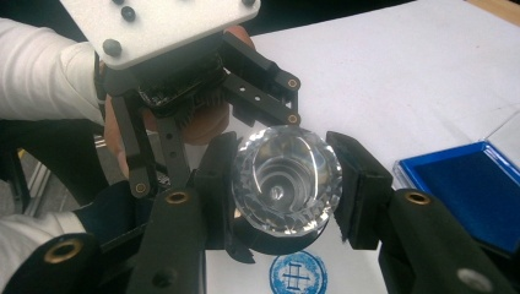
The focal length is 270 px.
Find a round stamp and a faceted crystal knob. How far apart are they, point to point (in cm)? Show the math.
Round stamp: pixel (297, 272), depth ≈ 19.9 cm
Faceted crystal knob: pixel (286, 167), depth ≈ 8.9 cm
Difference in the image plane ≈ 8.9 cm
Depth difference = 19.9 - 8.9 = 11.0 cm
Distance = sqrt(difference in the image plane^2 + depth difference^2) = sqrt(8.9^2 + 11.0^2) = 14.1 cm
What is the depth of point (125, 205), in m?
0.302
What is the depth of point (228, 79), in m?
0.155
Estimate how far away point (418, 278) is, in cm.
5.4
